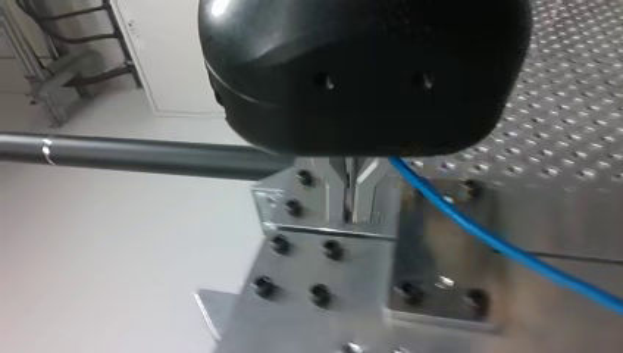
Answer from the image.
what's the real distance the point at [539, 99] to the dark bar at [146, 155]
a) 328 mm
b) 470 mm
a
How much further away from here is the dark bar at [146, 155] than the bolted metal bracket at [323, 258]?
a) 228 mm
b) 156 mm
b
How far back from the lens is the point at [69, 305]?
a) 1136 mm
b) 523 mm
a
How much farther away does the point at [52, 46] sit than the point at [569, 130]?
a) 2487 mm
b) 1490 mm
b
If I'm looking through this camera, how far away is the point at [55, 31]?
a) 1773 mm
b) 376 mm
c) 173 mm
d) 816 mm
a
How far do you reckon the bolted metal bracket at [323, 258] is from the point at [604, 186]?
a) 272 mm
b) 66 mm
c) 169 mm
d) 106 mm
c
